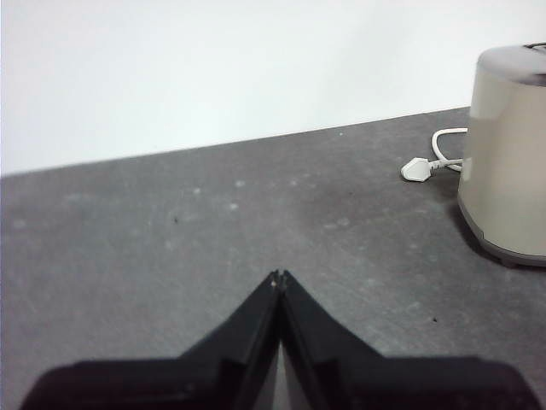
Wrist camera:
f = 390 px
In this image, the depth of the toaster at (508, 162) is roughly 12.8 inches.
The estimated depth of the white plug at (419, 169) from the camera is 21.0 inches.
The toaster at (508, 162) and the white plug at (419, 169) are 8.2 inches apart.
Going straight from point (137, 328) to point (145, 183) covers 12.2 inches.
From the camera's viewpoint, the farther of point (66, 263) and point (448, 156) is point (448, 156).
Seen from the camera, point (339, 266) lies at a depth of 15.2 inches.
